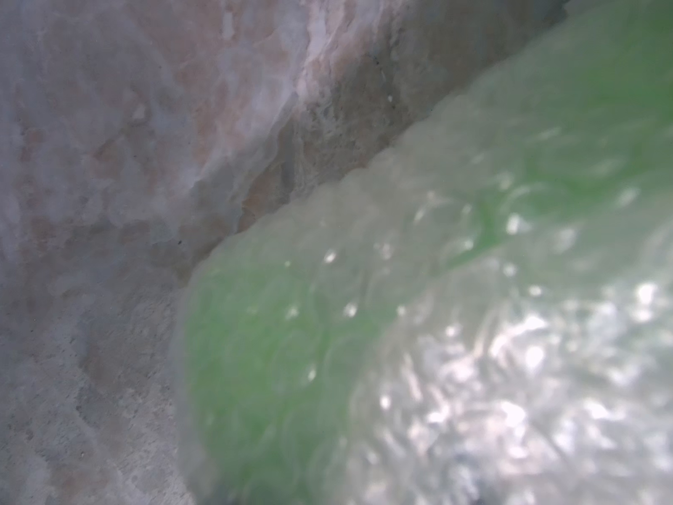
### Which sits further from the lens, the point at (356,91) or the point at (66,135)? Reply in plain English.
Farther: the point at (66,135)

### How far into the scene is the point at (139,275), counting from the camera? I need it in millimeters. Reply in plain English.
The point at (139,275) sits about 144 mm away.

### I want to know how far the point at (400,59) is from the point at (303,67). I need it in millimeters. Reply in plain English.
Somewhere around 40 mm.

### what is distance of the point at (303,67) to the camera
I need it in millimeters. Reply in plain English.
About 120 mm.

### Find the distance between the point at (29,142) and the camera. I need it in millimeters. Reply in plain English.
Approximately 150 mm.

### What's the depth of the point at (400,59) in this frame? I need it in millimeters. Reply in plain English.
Estimated at 112 mm.

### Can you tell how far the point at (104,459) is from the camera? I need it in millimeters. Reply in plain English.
That's 159 mm.

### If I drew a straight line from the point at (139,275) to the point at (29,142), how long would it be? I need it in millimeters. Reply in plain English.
About 82 mm, straight-line.

